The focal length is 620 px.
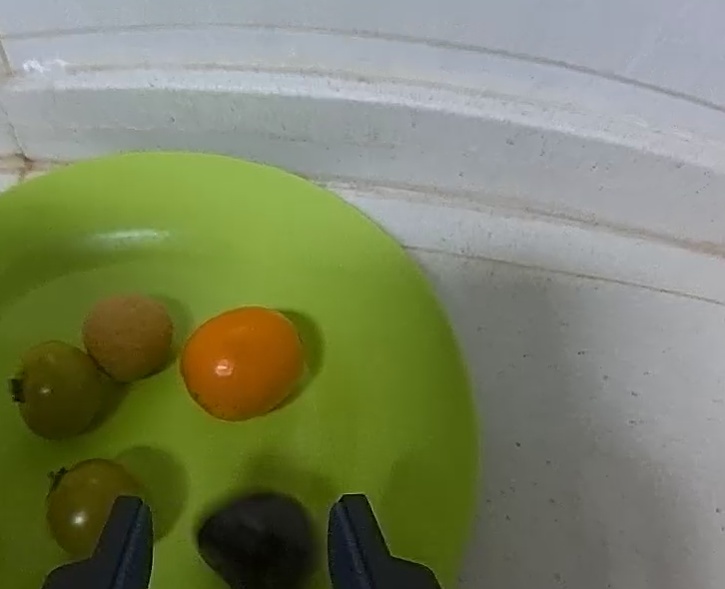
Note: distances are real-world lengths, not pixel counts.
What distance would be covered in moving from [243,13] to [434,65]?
7.2 cm

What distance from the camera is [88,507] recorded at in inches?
5.34

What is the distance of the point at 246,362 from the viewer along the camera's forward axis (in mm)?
164

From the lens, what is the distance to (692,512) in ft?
0.575

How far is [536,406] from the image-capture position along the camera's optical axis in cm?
19.5

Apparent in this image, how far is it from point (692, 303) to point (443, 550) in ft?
0.507

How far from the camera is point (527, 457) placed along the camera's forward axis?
0.184 m

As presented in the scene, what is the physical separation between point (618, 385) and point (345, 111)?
0.455 feet

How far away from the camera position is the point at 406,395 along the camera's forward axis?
175mm

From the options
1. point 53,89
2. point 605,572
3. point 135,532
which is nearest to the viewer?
point 135,532

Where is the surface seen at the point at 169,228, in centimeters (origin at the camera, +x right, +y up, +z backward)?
(-6.9, 2.5, -21.3)

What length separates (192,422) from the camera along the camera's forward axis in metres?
0.176

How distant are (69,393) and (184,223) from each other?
8.1 centimetres

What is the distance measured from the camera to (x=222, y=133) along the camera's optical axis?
235 millimetres

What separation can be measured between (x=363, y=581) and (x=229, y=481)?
0.289 feet

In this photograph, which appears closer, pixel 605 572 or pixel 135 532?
pixel 135 532

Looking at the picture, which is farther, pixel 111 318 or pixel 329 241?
pixel 329 241

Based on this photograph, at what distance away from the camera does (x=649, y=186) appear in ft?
0.748

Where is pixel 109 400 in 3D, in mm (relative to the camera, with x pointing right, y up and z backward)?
(-78, -33, -177)

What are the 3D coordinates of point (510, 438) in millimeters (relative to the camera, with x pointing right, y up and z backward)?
(48, -44, -188)

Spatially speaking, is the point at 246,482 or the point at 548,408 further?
the point at 548,408

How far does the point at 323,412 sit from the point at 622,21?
170 mm

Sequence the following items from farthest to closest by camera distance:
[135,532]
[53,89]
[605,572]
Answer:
[53,89] → [605,572] → [135,532]
